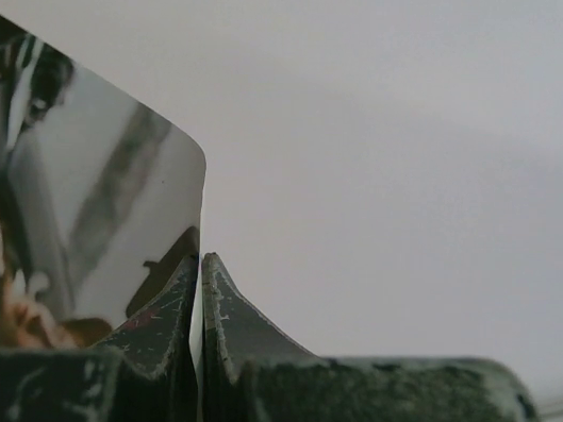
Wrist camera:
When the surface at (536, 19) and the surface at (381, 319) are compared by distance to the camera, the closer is the surface at (536, 19).
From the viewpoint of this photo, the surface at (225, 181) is 54.5 centimetres away.
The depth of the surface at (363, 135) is 51.5 centimetres.
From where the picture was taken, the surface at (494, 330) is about 57.5 centimetres away.
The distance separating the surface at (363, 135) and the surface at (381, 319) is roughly 22.8 centimetres.
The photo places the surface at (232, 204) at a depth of 55.3 centimetres.
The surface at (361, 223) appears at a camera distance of 54.7 centimetres.
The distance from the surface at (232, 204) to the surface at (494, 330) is 33.9 centimetres.
